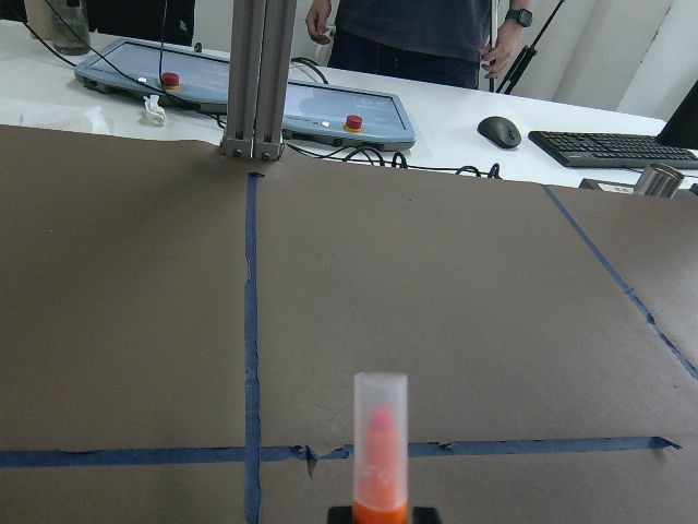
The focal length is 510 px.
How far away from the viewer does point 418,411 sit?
1.198ft

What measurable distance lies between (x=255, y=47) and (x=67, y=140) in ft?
0.768

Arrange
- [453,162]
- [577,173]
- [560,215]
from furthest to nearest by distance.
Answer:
[577,173] > [453,162] > [560,215]

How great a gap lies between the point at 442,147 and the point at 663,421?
0.699m

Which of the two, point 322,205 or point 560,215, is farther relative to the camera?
point 560,215

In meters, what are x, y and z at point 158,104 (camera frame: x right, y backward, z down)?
(-0.332, -0.882, -0.279)

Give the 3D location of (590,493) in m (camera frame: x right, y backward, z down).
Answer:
(0.162, -0.340, 0.154)

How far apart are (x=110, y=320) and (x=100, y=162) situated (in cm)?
23.7

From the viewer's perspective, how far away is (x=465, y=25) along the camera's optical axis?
1236 mm

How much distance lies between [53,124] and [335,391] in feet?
2.085

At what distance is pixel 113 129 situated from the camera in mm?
802

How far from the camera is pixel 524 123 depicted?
1207 millimetres

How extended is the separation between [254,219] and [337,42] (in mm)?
953

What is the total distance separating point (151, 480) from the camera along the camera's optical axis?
28.9cm

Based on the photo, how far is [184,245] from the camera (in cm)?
45.7

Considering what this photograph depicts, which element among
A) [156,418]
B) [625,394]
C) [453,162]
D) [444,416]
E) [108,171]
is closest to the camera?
[156,418]

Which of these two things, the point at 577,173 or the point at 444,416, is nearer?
the point at 444,416

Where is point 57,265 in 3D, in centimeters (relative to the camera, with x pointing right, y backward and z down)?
(-23.4, -40.6, 0.1)

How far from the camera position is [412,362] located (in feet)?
1.315

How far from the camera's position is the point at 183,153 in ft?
1.910

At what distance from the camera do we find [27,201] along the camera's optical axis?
46.1cm

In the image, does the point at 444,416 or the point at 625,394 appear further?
the point at 625,394

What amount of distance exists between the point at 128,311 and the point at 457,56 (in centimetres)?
114.1
